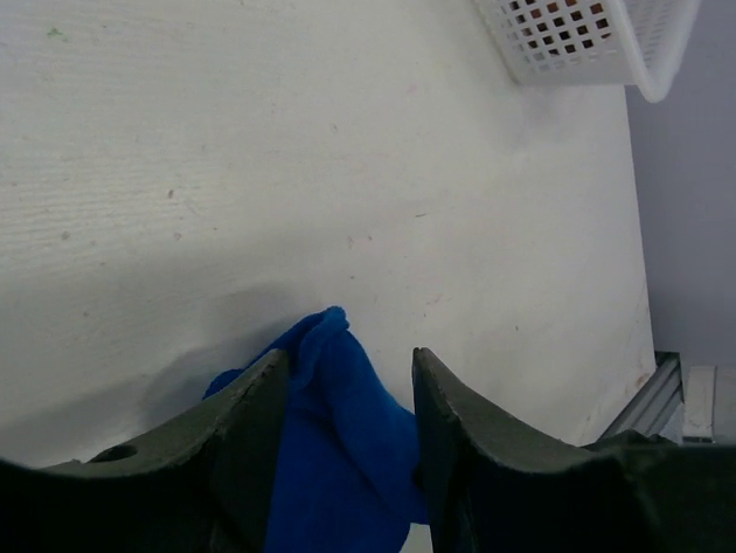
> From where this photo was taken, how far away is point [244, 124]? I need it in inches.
8.8 inches
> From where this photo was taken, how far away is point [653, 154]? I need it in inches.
22.8 inches
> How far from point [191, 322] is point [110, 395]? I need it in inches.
1.7 inches
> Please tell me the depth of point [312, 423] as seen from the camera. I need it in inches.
8.9 inches
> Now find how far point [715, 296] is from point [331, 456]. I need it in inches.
23.2 inches
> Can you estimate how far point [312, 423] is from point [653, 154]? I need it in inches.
22.9 inches
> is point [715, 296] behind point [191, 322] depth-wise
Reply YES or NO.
YES
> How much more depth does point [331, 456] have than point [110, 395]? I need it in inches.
1.8 inches
